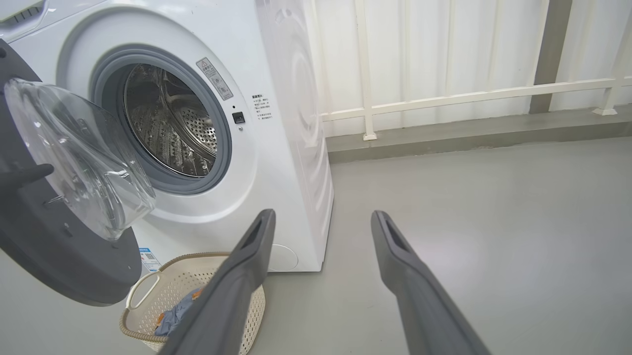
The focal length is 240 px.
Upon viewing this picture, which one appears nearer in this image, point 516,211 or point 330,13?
point 516,211

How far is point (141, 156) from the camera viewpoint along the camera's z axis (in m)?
0.601

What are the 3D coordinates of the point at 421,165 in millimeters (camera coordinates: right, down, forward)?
(488, -48, 1109)

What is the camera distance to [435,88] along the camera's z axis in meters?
1.173

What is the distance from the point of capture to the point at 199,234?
0.648 meters

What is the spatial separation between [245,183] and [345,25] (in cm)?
95.4

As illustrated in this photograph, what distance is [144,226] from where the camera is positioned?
0.663 metres

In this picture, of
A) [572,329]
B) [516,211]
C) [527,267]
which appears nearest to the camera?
[572,329]

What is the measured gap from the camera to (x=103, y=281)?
0.922ft

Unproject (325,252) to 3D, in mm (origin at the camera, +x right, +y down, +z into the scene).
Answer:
(35, 233, 744)

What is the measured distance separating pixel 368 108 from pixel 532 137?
29.05 inches

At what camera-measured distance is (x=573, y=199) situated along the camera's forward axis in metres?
0.719

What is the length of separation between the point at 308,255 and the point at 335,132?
0.905 metres

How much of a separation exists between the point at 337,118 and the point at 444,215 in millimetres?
737

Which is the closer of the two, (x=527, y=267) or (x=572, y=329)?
(x=572, y=329)

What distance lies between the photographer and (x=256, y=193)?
0.549 meters

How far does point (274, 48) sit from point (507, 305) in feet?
2.287

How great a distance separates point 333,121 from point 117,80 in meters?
1.007

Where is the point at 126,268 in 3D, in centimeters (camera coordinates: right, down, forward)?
(-24.5, 12.2, 31.5)

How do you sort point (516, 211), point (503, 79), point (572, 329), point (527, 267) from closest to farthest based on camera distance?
point (572, 329) < point (527, 267) < point (516, 211) < point (503, 79)

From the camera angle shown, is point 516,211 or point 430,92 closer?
point 516,211

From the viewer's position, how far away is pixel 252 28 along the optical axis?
0.389 meters

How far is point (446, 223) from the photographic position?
754 mm
